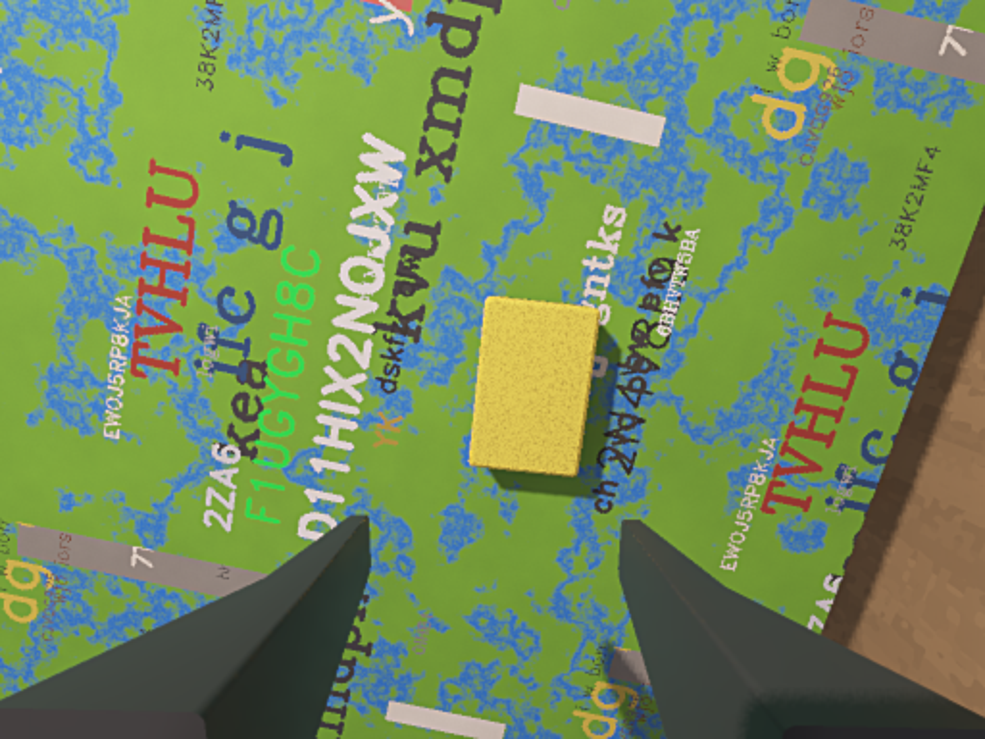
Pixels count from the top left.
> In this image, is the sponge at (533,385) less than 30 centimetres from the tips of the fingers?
yes
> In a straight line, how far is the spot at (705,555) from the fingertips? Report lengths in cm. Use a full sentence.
From the end effector fingertips to the spot at (705,555) it is 21.5 centimetres.
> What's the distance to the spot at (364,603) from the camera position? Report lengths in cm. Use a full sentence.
The camera is separated from the spot at (364,603) by 30.1 centimetres.
